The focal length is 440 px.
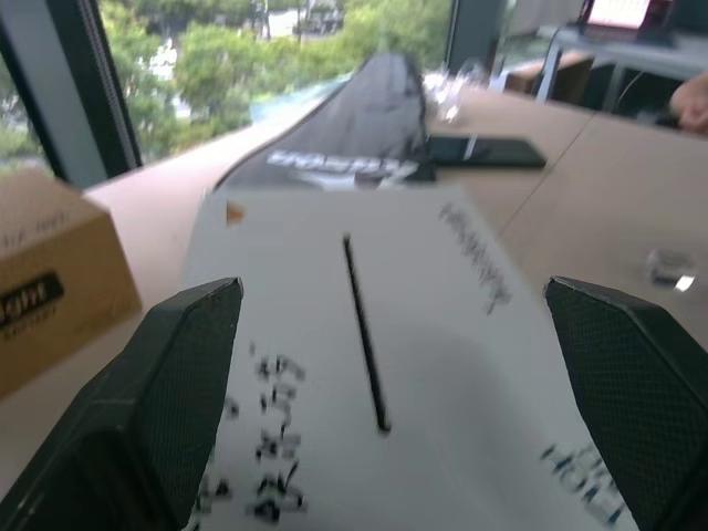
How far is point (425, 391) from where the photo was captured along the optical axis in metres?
0.115

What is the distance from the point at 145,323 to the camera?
0.072 metres

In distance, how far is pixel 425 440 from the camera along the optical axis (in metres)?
0.104

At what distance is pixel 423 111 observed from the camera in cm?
50.5

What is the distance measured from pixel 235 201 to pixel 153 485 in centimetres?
14.0

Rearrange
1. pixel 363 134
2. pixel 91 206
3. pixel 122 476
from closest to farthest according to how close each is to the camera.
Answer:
pixel 122 476, pixel 91 206, pixel 363 134

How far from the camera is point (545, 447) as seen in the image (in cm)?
10.4

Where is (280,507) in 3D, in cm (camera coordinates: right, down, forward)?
(-1.6, 5.1, 9.2)

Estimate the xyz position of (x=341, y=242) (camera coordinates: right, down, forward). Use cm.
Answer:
(-0.5, -0.9, 16.5)

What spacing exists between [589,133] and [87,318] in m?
0.700

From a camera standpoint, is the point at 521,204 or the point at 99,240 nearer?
the point at 99,240

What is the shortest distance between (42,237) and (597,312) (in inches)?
10.70

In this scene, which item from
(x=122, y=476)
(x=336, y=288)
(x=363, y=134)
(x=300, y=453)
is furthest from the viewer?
(x=363, y=134)

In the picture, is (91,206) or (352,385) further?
(91,206)

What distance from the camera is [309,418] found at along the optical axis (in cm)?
10.7

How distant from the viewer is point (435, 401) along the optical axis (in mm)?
113

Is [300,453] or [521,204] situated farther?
[521,204]

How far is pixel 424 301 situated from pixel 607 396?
0.234 ft

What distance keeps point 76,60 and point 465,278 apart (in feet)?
1.710

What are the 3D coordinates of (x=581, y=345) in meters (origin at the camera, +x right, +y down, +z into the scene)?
(0.045, 0.016, 0.087)

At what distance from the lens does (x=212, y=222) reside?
177mm

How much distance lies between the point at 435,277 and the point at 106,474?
117mm

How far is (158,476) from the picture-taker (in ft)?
0.201
